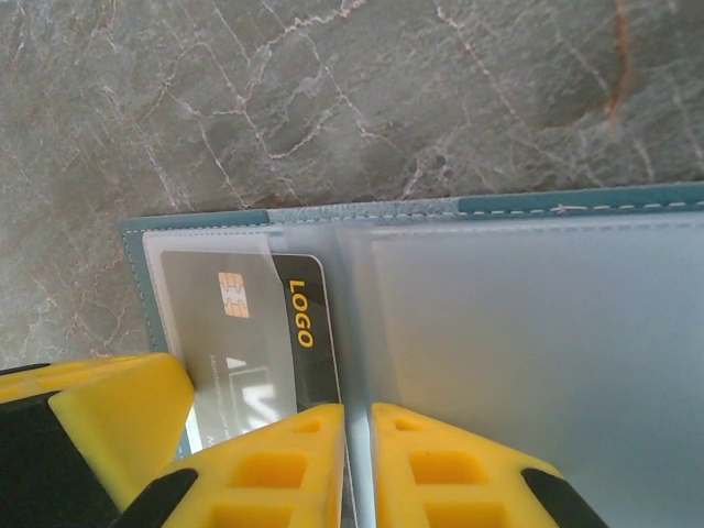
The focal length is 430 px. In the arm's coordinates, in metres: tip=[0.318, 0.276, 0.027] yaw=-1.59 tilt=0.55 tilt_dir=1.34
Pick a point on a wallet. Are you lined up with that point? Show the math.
Wallet: at (534, 321)
Spot straight below the gripper: (361, 418)
Offset right in the picture ≈ 0.031 m
Offset up in the picture ≈ 0.031 m
Picture right, in the arm's axes = (cos(yaw), sin(yaw)) = (cos(-1.59), sin(-1.59)) = (-0.019, -1.000)
Picture up, in the arm's axes = (-sin(yaw), cos(yaw)) = (1.000, -0.019)
Move = offset right · picture right + offset up · picture up = 0.031 · (-0.019, -1.000) + 0.031 · (1.000, -0.019) = (0.030, -0.032) m
Goal = tip + move = (0.318, 0.276) + (0.030, -0.032) = (0.348, 0.244) m
Distance to move = √(0.030² + (-0.032)²) = 0.044 m
Lined up (within 0.02 m)? 0.044 ≥ 0.02, so no
